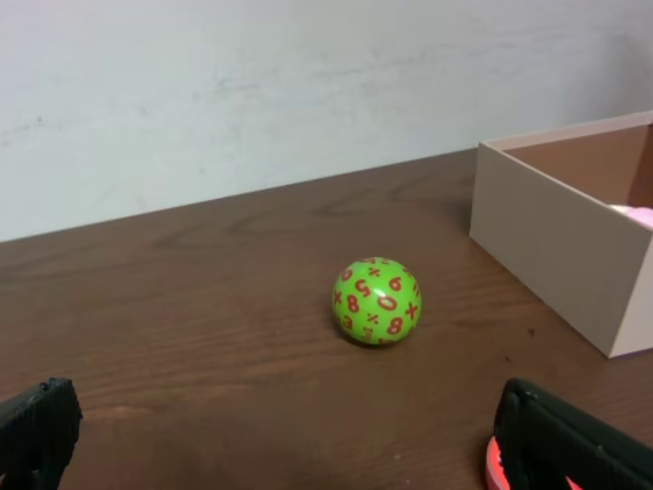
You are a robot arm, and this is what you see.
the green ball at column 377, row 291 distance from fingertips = 22 centimetres.
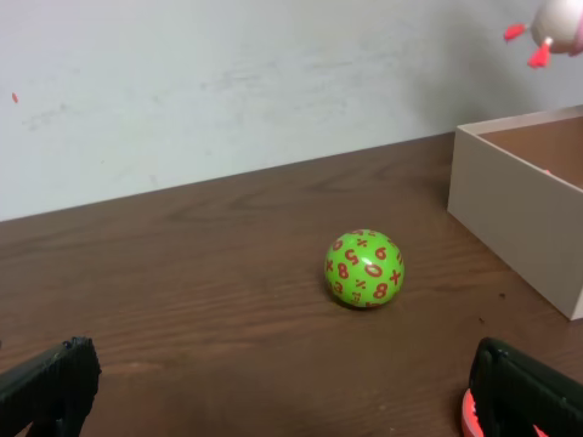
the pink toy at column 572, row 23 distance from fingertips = 36 centimetres.
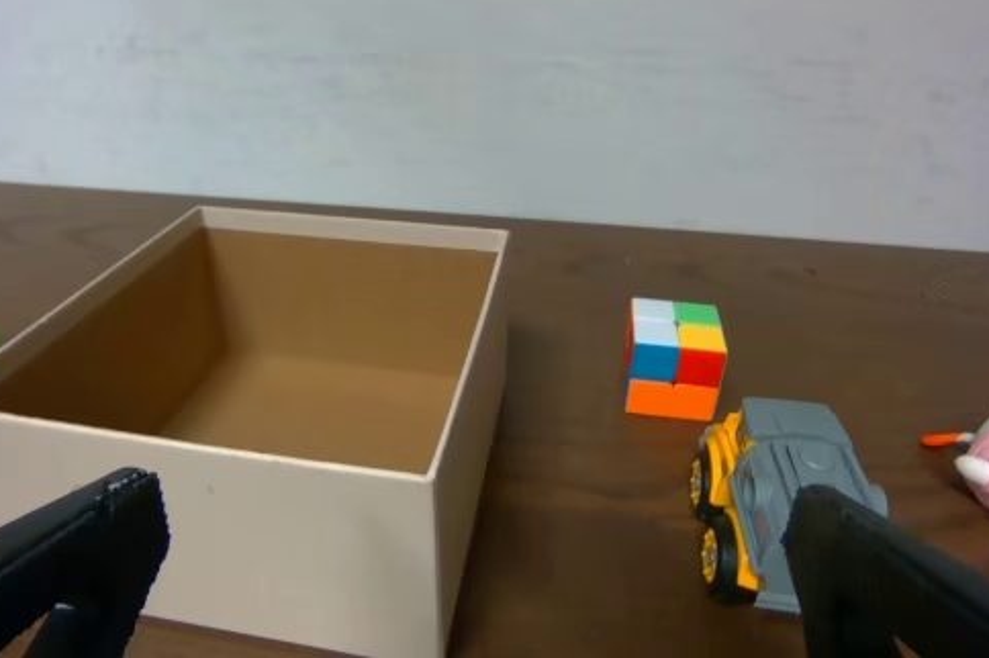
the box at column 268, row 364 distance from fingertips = 35 centimetres.
